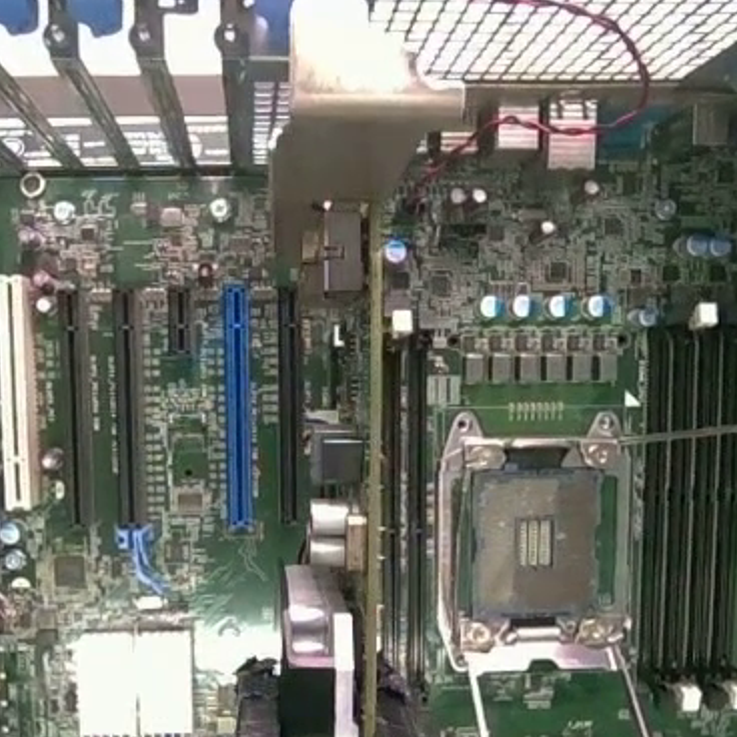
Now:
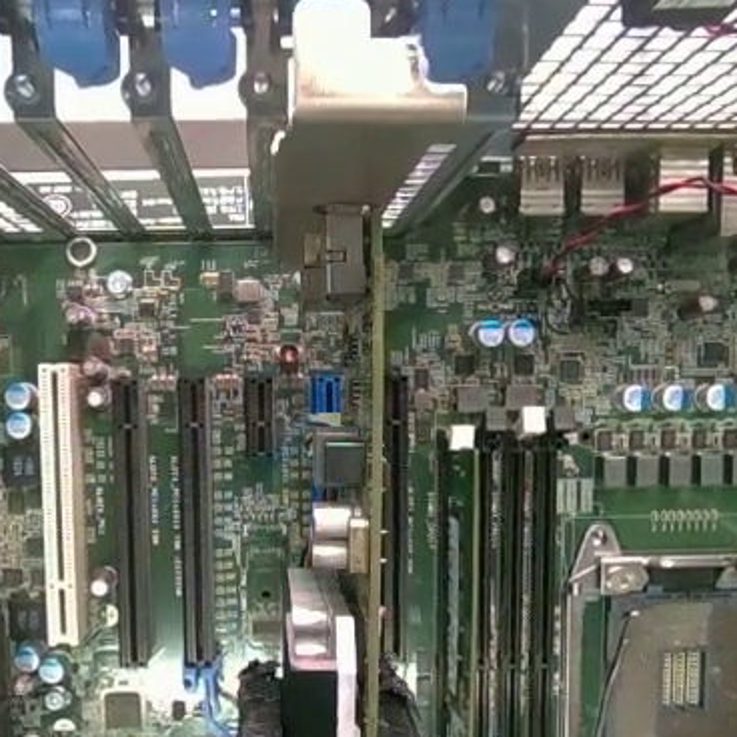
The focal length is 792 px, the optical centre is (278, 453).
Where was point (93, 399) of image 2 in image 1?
[41, 305]
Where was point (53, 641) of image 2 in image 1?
[10, 506]
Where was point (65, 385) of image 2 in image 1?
[18, 293]
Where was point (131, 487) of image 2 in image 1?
[74, 381]
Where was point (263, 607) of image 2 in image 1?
[186, 483]
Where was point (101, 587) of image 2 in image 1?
[50, 464]
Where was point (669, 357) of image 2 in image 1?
[522, 274]
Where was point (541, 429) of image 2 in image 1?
[409, 329]
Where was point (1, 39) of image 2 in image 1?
out of view
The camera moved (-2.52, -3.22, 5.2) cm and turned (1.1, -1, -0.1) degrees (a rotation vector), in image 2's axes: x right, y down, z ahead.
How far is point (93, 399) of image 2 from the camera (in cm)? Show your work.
In image 1: (41, 305)
Lens distortion: small
With the camera's turn undone = (41, 305) rotated by (-1.1, 1, 0.1) degrees = (57, 321)
Shift in y = 321 - 399 = -78 px
Pixels from centre = 321 - 453 = -132 px
Depth = (focal length * move down - pixels from centre * move ahead) / shift = (792 * (-3.22) - (-132) * 5.2) / (-78) = (-2550.24 - (-686.4)) / (-78) = -1863.84 / (-78) = 23.9 cm
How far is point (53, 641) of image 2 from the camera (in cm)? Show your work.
In image 1: (10, 506)
Lens distortion: small
With the camera's turn undone = (10, 506) rotated by (-1.1, 1, 0.1) degrees = (25, 520)
Shift in y = 520 - 641 = -121 px
Pixels from centre = 520 - 453 = 67 px
Depth = (focal length * move down - pixels from centre * move ahead) / shift = (792 * (-3.22) - 67 * 5.2) / (-121) = (-2550.24 - 348.4) / (-121) = -2898.64 / (-121) = 24.0 cm
